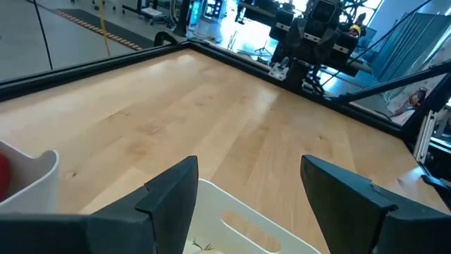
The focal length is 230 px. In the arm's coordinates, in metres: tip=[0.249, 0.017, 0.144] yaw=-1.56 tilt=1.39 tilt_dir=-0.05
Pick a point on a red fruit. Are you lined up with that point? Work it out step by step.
Red fruit: at (5, 169)
Where the gripper would land, going straight down: below the picture
Gap right in the picture ≈ -0.177 m
Gap up in the picture ≈ 0.068 m
Picture right, in the arm's axes = (cos(yaw), sin(yaw)) = (cos(-1.56), sin(-1.56)) = (0.011, -1.000)
Picture up, in the arm's axes = (-sin(yaw), cos(yaw)) = (1.000, 0.011)
Move = gap right × picture right + gap up × picture up = -0.177 × (0.011, -1.000) + 0.068 × (1.000, 0.011) = (0.066, 0.178) m
New position = tip + move = (0.249, 0.017) + (0.066, 0.178) = (0.315, 0.195) m
Length of the move = √(0.066² + 0.178²) = 0.190 m
Lined up (within 0.02 m)? 0.190 ≥ 0.02, so no
